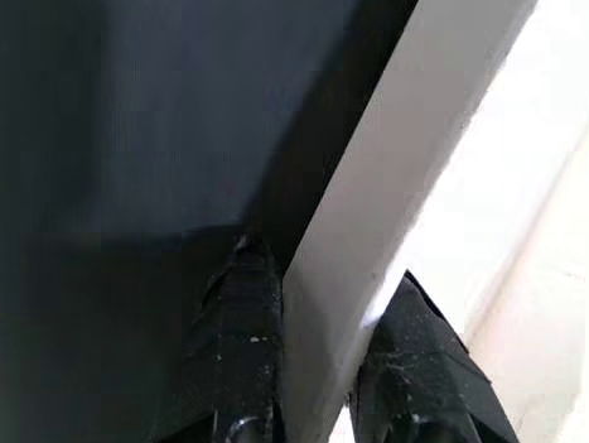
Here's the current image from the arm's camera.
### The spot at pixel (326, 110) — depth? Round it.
10 centimetres

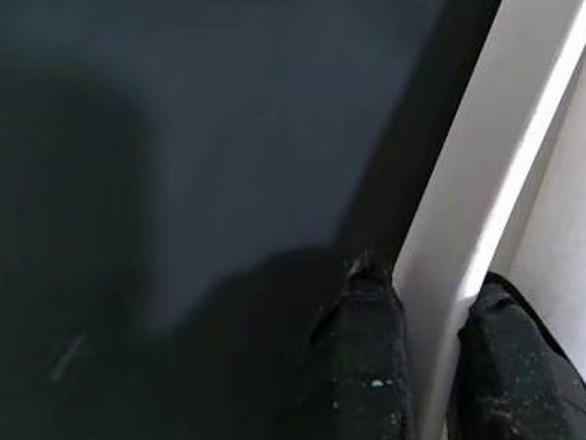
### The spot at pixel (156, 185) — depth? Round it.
11 centimetres

